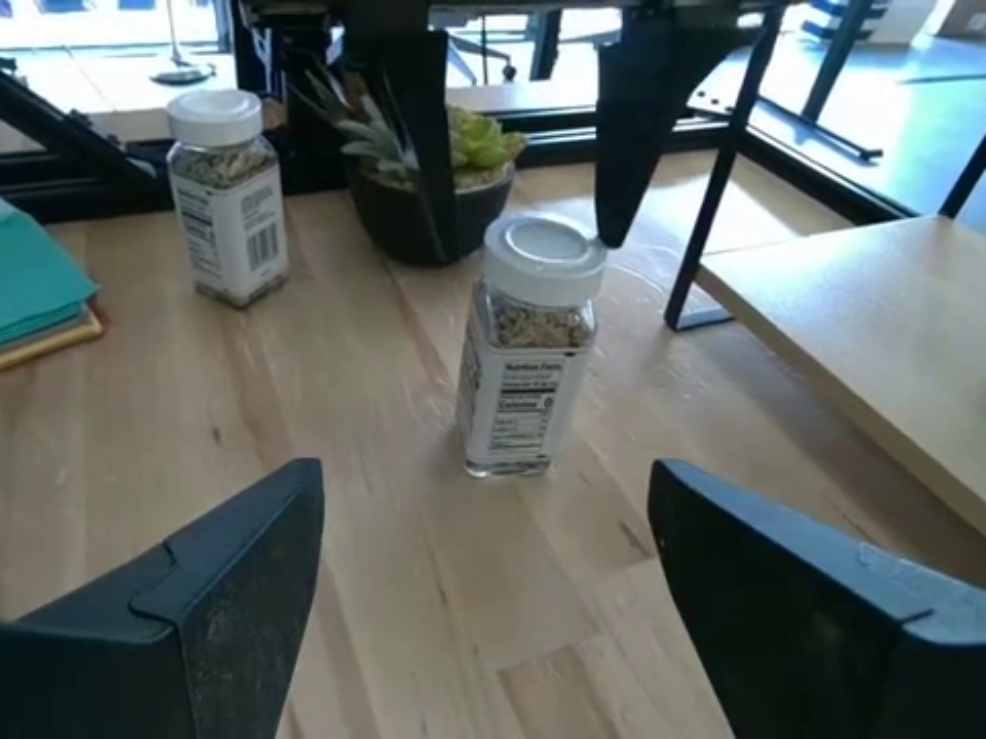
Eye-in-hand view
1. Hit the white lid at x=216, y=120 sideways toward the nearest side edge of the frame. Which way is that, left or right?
left
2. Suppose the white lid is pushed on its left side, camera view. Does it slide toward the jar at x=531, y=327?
yes
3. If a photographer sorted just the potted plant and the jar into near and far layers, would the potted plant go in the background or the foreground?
the background
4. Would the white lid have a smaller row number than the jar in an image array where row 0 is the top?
yes
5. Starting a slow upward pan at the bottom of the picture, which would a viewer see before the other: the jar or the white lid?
the jar
